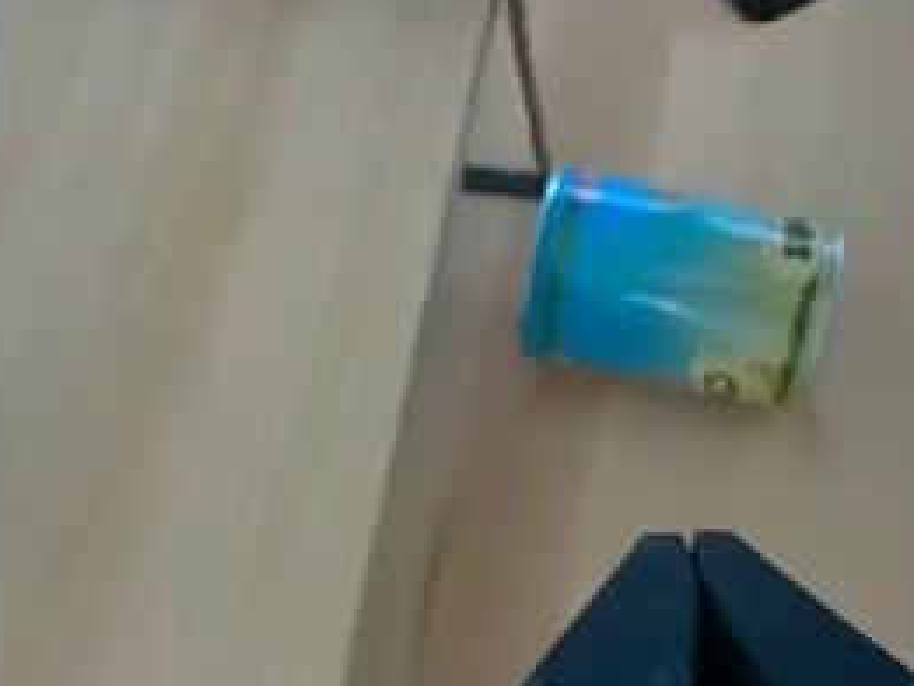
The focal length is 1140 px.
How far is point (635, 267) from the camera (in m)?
0.37
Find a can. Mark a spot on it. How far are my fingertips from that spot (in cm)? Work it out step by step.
Where the fingertips would meet: pixel (679, 581), depth ≈ 11.0 cm
Can: pixel (684, 285), depth ≈ 36.7 cm
Forward = object depth − fingertip depth = 36.7 − 11.0 = 25.7 cm
Right of the fingertips ≈ 2.6 cm
Down from the fingertips ≈ -5.1 cm
Straight-line distance = √(forward² + right² + down²) = √(25.7² + 2.6² + (-5.1)²) = 26.3 cm
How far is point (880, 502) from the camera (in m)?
0.41
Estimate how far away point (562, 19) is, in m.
0.47
